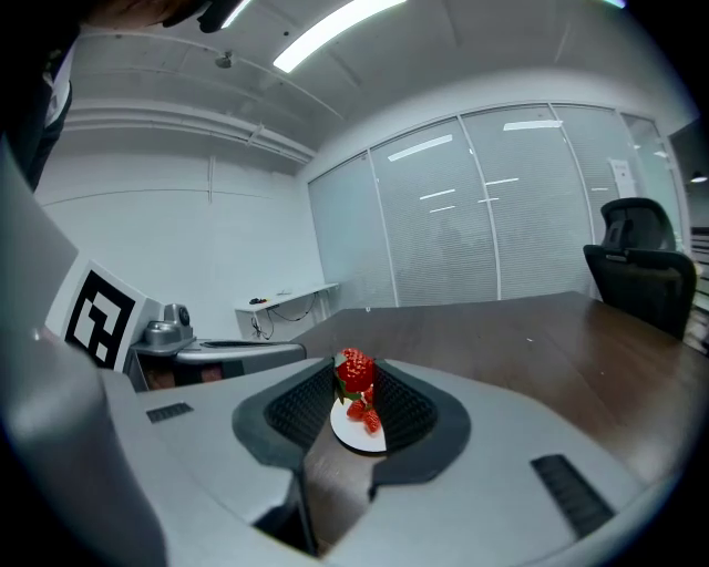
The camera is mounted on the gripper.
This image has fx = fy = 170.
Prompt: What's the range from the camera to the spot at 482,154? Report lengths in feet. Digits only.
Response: 3.6

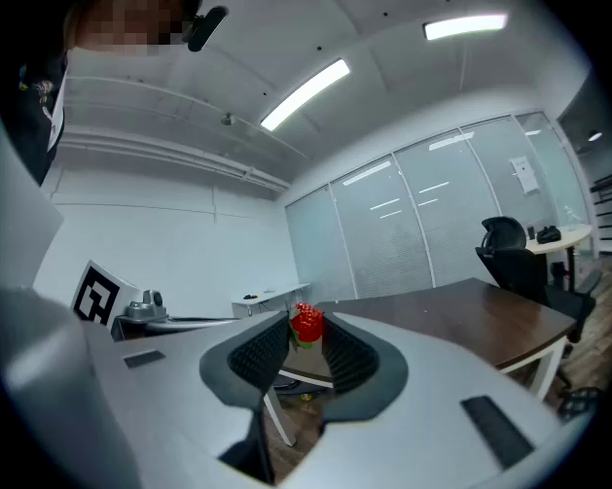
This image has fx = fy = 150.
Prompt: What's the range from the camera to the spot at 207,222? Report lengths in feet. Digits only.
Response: 6.5

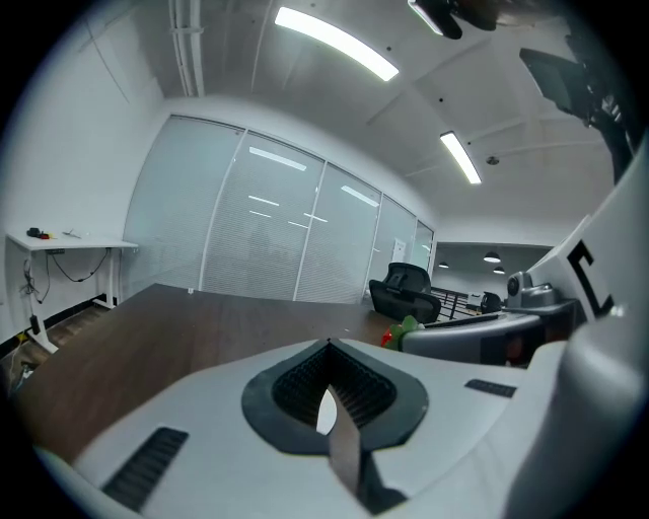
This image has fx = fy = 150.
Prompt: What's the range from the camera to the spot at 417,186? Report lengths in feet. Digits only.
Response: 9.2

